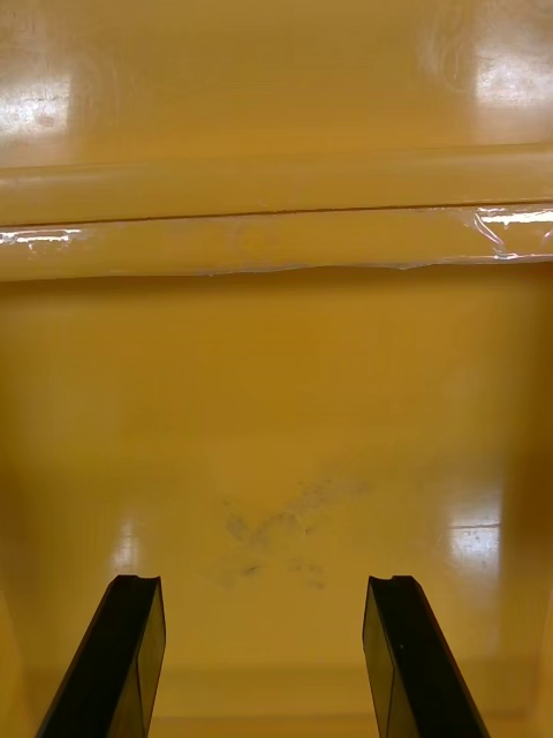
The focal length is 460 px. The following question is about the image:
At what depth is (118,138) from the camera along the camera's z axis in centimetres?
18.0

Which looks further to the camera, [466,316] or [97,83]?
[466,316]

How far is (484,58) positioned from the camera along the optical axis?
0.170 meters

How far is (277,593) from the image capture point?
243 millimetres

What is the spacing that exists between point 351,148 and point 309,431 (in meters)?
0.124

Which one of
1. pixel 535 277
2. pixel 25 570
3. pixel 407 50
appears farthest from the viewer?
pixel 25 570

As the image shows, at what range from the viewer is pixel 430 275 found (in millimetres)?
195

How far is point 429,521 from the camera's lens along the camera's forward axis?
0.752 ft

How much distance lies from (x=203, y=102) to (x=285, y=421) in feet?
0.454

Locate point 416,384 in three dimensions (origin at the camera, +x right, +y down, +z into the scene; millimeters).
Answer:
(69, 7, 209)

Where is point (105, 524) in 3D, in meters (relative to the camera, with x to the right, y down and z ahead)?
(-0.083, 0.080, 0.232)

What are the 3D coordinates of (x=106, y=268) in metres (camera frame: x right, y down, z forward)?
(-0.047, -0.029, 0.132)

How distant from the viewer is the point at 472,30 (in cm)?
16.8

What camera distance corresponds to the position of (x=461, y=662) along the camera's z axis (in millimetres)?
257

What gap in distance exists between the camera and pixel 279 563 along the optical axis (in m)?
0.237

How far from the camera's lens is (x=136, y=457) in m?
0.221

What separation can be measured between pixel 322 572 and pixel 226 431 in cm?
9.4

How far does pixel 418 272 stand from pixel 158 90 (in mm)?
128

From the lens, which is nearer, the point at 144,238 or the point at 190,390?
the point at 144,238

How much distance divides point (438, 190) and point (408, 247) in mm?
17

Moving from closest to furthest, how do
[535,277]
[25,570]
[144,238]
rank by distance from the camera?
[144,238] → [535,277] → [25,570]

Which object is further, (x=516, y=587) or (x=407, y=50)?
(x=516, y=587)

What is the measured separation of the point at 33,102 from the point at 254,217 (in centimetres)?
11.8
